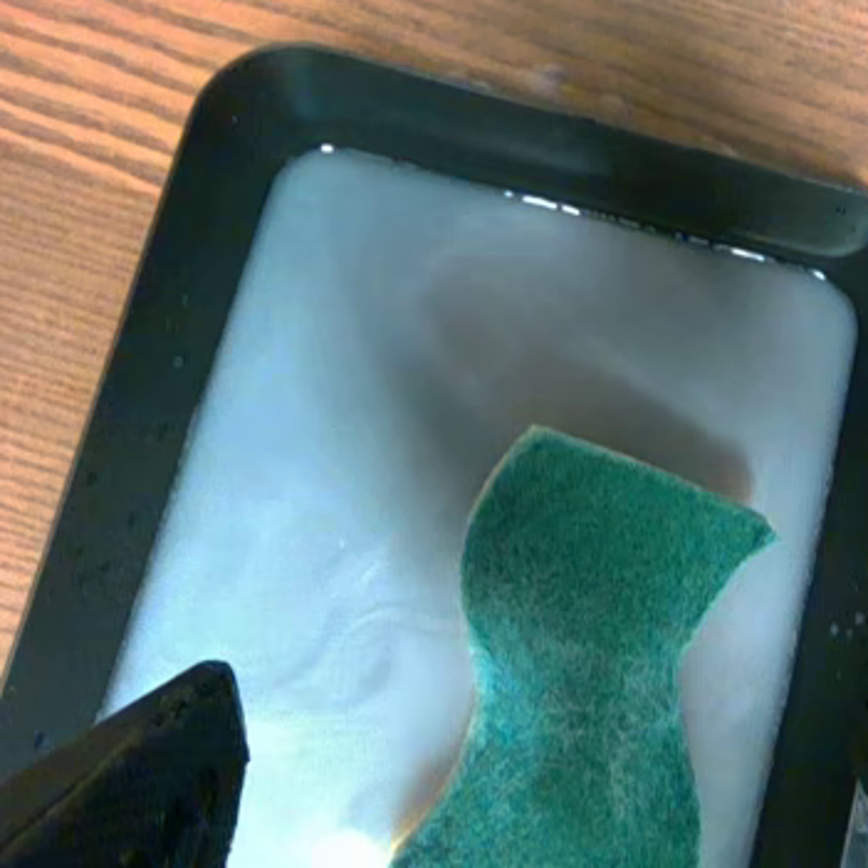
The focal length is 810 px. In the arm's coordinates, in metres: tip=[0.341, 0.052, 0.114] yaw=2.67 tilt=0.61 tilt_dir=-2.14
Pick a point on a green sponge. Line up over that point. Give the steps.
Green sponge: pixel (607, 550)
Spot straight below the gripper: (521, 629)
Error right in the picture ≈ 0.020 m
Error up in the picture ≈ 0.018 m
Picture right, in the arm's axes = (cos(yaw), sin(yaw)) = (cos(2.67), sin(2.67)) = (-0.891, 0.454)
Picture up, in the arm's axes = (-sin(yaw), cos(yaw)) = (-0.454, -0.891)
Move = error right × picture right + error up × picture up = 0.020 × (-0.891, 0.454) + 0.018 × (-0.454, -0.891) = (-0.026, -0.007) m
Goal = tip + move = (0.341, 0.052) + (-0.026, -0.007) = (0.315, 0.045) m
Distance to move = √((-0.026)² + (-0.007)²) = 0.027 m
Lined up already (within 0.02 m)? 0.027 ≥ 0.02, so no
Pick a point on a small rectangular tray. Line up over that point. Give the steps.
Small rectangular tray: pixel (297, 100)
Spot straight below the gripper: (521, 629)
Error right in the picture ≈ -0.059 m
Error up in the picture ≈ 0.131 m
Picture right, in the arm's axes = (cos(yaw), sin(yaw)) = (cos(2.67), sin(2.67)) = (-0.891, 0.454)
Picture up, in the arm's axes = (-sin(yaw), cos(yaw)) = (-0.454, -0.891)
Move = error right × picture right + error up × picture up = -0.059 × (-0.891, 0.454) + 0.131 × (-0.454, -0.891) = (-0.007, -0.144) m
Goal = tip + move = (0.341, 0.052) + (-0.007, -0.144) = (0.334, -0.092) m
Distance to move = √((-0.007)² + (-0.144)²) = 0.144 m
Lined up already (within 0.02 m)? 0.144 ≥ 0.02, so no
